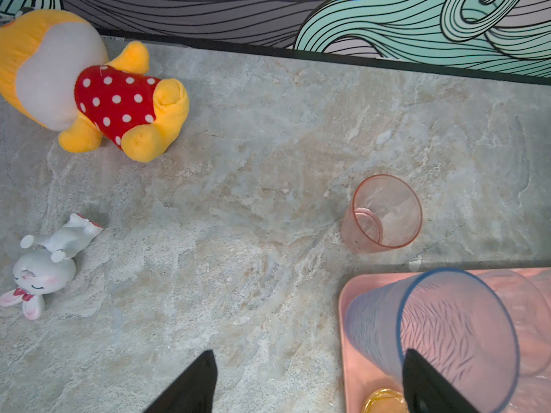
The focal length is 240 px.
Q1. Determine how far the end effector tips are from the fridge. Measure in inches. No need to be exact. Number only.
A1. no fridge visible

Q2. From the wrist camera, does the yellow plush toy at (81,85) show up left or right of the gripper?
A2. left

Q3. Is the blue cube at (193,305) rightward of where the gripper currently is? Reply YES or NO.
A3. no blue cube in view

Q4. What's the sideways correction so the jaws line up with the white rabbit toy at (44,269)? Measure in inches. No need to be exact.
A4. 10 left

